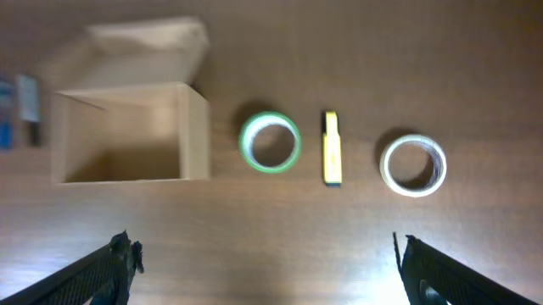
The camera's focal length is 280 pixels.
Prompt: Which direction, right or left as seen in the image, should the yellow marker near [331, 132] be nudged to get it closer to the white tape roll near [417, 140]?
Response: right

Prompt: On a slide of this picture viewed from its printed side, which way from the green-edged tape roll near [266, 119] is the white tape roll near [417, 140], left or right?
Response: right

Prompt: If you counted objects on each side of the photo's vertical midline, which side's count, right or left, would leave out the box near [131, 122]?
Response: right

Prompt: Which direction, right or left, would a camera pan that heads away from the box near [131, 122]?
Response: right

